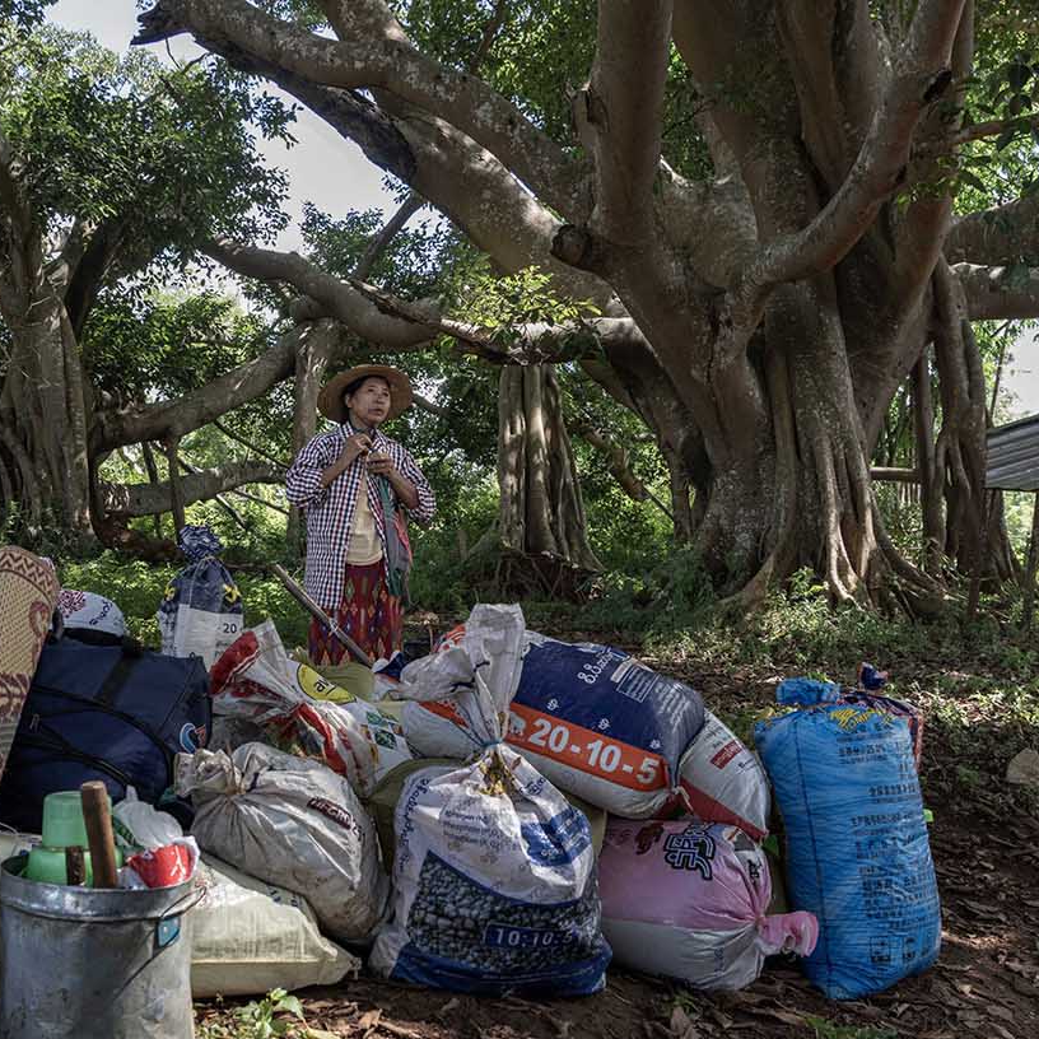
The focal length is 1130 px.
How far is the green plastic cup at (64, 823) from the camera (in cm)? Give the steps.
Edges: (64, 791), (64, 849)
Real span ≈ 11.0 cm
Apparent span = 849 - 791 = 58 px
Distance = focal length * real span / apparent span = 1130 * 11.0 / 58 = 214.3 cm
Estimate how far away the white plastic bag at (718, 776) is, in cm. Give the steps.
Edges: (712, 712), (712, 822)
Real span ≈ 30.1 cm
Apparent span = 822 - 712 = 110 px
Distance = focal length * real span / apparent span = 1130 * 30.1 / 110 = 309.2 cm
